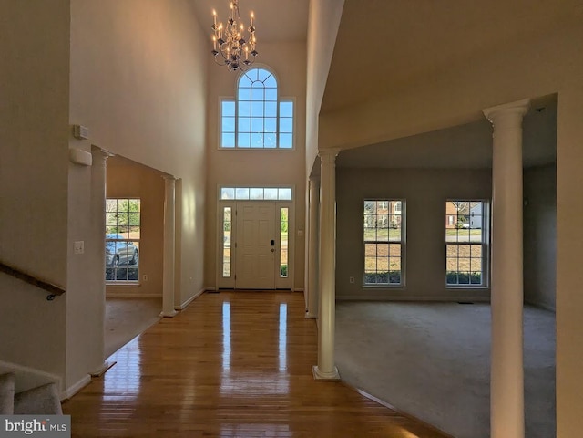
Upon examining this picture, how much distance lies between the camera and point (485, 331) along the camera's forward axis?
451 cm

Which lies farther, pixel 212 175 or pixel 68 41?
pixel 212 175

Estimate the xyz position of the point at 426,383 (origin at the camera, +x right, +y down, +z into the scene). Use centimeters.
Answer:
(127, 154, 301)

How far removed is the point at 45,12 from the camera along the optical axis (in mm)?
2543

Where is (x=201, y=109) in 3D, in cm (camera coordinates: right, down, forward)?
(-190, -233, 683)

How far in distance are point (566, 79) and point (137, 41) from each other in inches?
168

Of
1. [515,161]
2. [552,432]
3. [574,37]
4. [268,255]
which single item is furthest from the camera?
[268,255]

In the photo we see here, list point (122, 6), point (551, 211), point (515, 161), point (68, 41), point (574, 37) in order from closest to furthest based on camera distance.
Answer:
point (574, 37) → point (515, 161) → point (68, 41) → point (122, 6) → point (551, 211)

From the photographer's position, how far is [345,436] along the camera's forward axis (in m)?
2.26

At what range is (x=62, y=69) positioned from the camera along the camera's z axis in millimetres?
2678

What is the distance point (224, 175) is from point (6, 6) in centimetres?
504

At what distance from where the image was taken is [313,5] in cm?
446

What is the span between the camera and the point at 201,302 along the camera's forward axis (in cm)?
609

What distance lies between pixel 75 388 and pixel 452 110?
12.2ft

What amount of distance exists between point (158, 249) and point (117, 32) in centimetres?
403

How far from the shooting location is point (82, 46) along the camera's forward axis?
2.89 m

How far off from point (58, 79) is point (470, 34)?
302 centimetres

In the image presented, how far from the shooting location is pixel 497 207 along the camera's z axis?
185 centimetres

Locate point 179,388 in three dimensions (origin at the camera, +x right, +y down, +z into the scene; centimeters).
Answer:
(-101, 153, 291)

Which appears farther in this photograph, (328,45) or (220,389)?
(220,389)

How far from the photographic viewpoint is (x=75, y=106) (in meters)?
2.82

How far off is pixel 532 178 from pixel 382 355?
4.83m

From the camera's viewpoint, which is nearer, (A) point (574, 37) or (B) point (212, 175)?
(A) point (574, 37)
